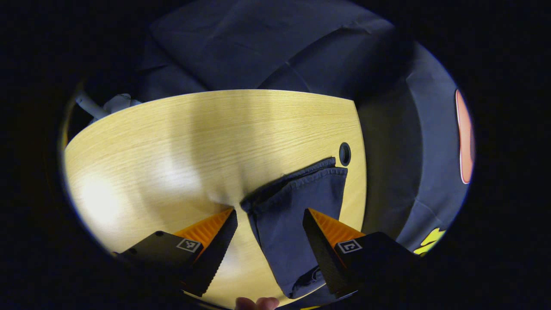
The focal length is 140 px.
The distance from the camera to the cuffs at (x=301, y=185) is 19.5 cm.
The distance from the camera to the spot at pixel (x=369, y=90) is 27.4 cm.
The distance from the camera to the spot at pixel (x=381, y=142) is 29.1 cm.
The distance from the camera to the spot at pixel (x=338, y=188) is 24.5 cm.
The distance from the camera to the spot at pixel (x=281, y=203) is 17.6 cm.
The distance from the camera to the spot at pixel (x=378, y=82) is 23.4 cm.
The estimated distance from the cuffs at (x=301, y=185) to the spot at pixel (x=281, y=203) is 4.2 cm.
